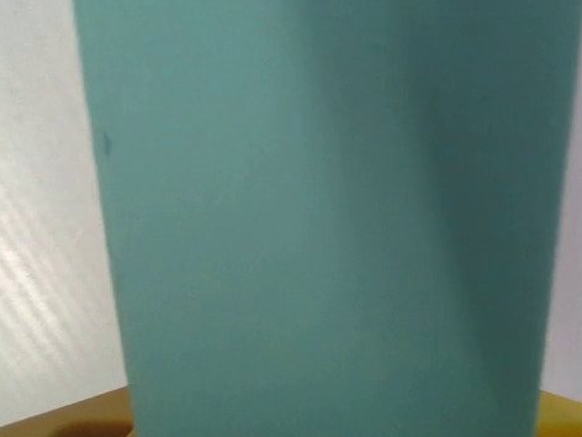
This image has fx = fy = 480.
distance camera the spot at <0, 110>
0.134 m

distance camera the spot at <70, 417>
0.074 m

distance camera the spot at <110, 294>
0.152 m

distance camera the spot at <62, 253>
0.147 m

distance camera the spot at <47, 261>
0.147 m

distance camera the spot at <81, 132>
0.138 m

